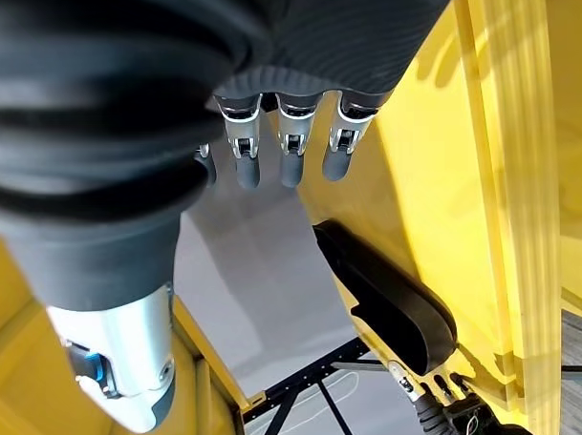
(1) If you measured from the camera, would the surface at <330, 360> or the surface at <464, 321> be closer?
Solution: surface at <464, 321>
(2) For the surface at <156, 392> and the surface at <409, 213>, whose distance to the camera is larger?
Solution: surface at <409, 213>
(3) What is the distance between the camera and the surface at <302, 389>, in cm?
Solution: 76.7
(4) I wonder if the surface at <248, 117> is further away from the camera than the surface at <536, 324>.
Solution: no
(5) Estimate the true distance between the surface at <248, 117> and the surface at <536, 324>. Report lengths in cm.
Solution: 30.7
